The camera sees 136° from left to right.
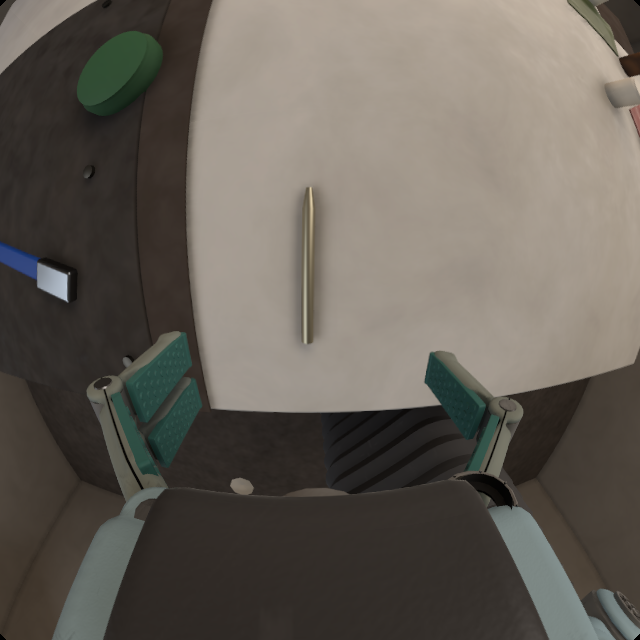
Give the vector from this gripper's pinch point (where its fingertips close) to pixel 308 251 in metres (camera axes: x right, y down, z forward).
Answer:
(-0.006, -0.087, 0.107)

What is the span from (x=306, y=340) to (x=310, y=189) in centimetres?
14.4

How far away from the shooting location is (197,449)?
130.3 centimetres

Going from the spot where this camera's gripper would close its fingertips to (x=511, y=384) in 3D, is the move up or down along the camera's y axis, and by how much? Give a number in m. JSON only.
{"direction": "down", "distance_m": 0.069}

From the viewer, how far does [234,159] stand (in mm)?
215

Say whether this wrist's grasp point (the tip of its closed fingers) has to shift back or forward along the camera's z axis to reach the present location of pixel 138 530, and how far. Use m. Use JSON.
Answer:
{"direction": "back", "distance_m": 0.102}

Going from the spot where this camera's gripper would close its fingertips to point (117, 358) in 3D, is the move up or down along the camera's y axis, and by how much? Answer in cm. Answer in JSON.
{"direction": "down", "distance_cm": 2.3}

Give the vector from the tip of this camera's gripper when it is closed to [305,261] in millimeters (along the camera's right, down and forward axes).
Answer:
(-9, -79, 111)

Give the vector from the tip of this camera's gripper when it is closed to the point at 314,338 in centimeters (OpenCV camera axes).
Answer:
(-0.1, -0.6, 14.9)

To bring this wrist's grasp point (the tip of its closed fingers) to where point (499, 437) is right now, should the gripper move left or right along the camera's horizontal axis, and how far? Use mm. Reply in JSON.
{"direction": "right", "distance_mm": 63}

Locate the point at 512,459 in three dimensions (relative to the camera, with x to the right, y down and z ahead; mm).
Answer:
(1497, 1085, 1527)

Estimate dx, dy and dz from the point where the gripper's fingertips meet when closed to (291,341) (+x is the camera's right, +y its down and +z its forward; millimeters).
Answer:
(-25, -3, 149)

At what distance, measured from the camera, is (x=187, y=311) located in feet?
0.84

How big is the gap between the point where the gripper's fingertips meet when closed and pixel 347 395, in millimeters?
190

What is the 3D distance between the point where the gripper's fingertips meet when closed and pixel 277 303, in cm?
14.6

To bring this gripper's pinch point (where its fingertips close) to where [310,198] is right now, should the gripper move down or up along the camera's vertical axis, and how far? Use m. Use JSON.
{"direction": "up", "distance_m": 0.133}

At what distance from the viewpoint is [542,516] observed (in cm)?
130.3

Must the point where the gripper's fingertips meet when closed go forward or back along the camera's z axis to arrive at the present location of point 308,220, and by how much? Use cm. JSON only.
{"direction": "forward", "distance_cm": 9.8}
